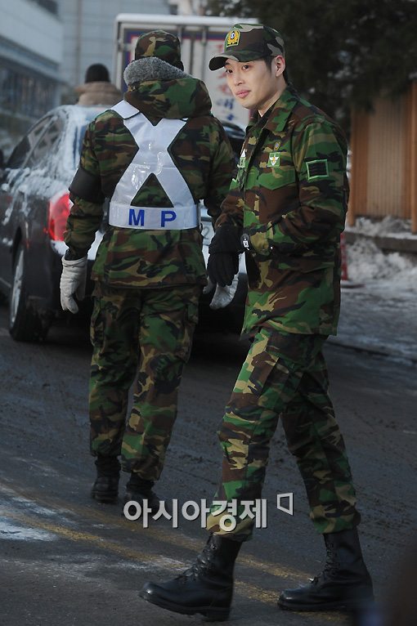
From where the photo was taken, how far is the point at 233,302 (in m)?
17.9

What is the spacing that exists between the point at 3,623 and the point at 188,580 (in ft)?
2.14

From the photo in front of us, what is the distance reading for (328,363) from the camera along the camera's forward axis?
20.2 meters

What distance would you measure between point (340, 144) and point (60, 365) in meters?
9.35

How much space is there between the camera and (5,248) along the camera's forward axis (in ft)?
66.4

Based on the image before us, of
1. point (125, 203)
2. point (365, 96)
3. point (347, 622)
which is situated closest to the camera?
point (347, 622)

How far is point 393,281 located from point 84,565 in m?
23.6

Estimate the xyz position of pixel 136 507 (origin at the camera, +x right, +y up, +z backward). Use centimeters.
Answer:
(-30, -79, -1087)

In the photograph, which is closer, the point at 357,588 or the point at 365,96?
the point at 357,588

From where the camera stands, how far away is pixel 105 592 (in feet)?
28.2

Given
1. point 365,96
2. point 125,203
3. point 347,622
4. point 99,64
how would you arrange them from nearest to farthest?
point 347,622 → point 125,203 → point 99,64 → point 365,96

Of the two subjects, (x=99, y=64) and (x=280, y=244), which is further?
(x=99, y=64)

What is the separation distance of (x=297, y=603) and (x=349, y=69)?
26546mm

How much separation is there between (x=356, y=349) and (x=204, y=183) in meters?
10.8

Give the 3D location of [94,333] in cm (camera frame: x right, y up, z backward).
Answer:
(-47, -9, -1104)

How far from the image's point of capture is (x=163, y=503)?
1110cm

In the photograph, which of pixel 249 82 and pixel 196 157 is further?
pixel 196 157

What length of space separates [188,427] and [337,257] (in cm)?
586

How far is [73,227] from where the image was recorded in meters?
11.0

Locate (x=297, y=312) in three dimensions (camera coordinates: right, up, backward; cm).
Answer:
(28, 0, -843)

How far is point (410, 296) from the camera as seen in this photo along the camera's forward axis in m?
29.7

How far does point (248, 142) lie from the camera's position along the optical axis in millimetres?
8648

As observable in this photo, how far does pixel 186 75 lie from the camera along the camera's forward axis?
1116 centimetres
